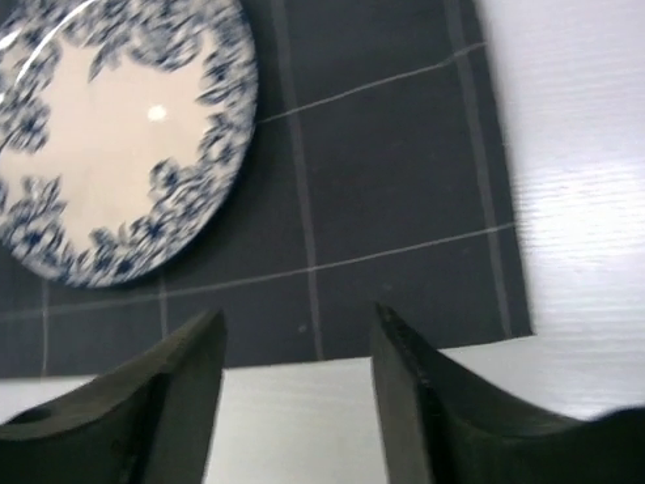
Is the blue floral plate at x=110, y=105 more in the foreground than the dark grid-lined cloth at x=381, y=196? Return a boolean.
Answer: false
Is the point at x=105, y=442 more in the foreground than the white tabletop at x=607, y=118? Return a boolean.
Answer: true
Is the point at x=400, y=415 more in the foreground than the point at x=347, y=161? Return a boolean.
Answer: true
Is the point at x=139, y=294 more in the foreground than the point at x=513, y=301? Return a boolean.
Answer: false
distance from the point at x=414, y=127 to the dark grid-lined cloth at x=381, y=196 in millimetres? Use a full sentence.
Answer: distance from the point at x=414, y=127 to the dark grid-lined cloth at x=381, y=196 is roughly 39mm
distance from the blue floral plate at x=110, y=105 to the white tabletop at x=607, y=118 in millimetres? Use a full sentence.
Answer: The segment joining the blue floral plate at x=110, y=105 and the white tabletop at x=607, y=118 has a length of 286mm.
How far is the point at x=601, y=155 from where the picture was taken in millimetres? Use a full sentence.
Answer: The z-distance from the camera to the point at x=601, y=155 is 244mm.
